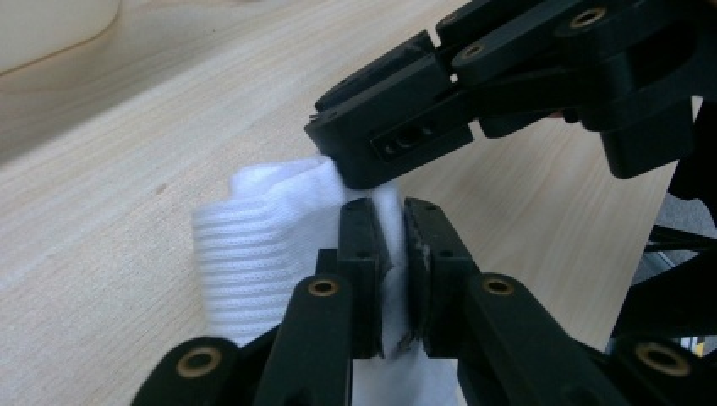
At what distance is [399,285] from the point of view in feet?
0.297

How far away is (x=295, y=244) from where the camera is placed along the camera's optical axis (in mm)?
87

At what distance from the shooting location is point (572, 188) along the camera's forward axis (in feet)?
0.700

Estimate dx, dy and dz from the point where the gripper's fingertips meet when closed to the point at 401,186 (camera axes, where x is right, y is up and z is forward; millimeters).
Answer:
(11, 15, 58)

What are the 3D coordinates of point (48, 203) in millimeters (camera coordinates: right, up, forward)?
(-103, 0, 120)

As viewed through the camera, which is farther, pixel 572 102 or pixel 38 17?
pixel 38 17

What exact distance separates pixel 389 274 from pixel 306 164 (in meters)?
0.034

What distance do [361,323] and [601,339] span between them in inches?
6.53

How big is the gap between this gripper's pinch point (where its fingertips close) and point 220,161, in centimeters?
7.6

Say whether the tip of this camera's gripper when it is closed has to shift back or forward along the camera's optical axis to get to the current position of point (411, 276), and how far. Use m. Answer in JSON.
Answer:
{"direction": "back", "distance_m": 0.025}

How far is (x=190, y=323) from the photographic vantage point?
0.402ft

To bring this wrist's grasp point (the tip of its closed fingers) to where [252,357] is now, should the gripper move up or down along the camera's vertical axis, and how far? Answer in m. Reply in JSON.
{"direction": "down", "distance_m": 0.018}

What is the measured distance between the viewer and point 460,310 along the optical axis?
0.074 meters

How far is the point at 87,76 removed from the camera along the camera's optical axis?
0.139 meters

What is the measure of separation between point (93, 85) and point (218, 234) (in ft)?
0.332

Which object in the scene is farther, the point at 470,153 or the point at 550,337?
the point at 470,153

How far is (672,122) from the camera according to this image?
0.080 meters

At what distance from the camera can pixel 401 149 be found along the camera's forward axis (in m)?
0.099

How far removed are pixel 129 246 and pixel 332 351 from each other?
0.337 feet

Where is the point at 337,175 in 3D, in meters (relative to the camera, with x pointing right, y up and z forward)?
(-0.005, 0.007, 0.092)

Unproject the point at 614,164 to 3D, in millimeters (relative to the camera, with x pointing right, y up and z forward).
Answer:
(64, 10, 91)

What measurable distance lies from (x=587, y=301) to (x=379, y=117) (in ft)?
0.529

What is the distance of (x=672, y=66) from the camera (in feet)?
0.215

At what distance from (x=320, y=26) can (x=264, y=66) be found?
0.043m

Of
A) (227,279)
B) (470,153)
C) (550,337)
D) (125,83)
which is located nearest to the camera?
(550,337)

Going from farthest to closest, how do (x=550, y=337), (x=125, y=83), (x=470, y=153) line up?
(x=470, y=153), (x=125, y=83), (x=550, y=337)
